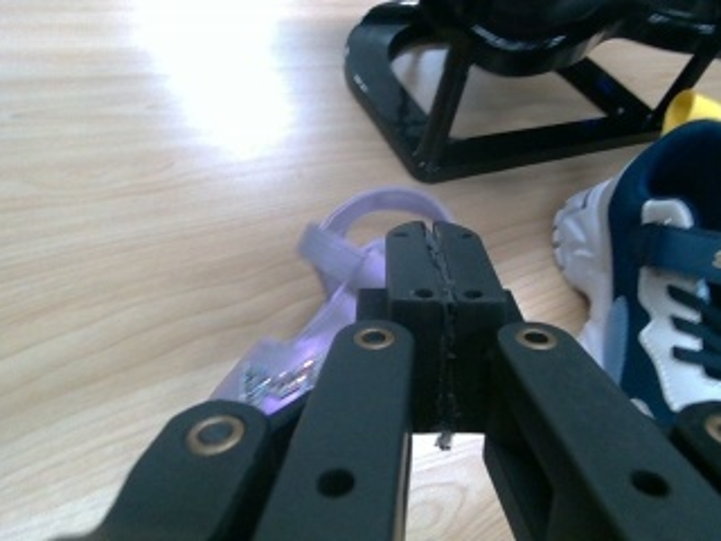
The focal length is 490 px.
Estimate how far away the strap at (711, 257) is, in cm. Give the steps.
True span ≈ 1.9 cm
Opposite edges: (707, 277), (717, 233)
Span in the image = √((717 − 707)² + (277 − 233)²) = 45 px
Depth = focal length × true span / span in the image = 490 × 1.9 / 45 = 20.7 cm
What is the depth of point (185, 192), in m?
0.287
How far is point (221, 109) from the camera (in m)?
0.343
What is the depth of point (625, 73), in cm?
51.8
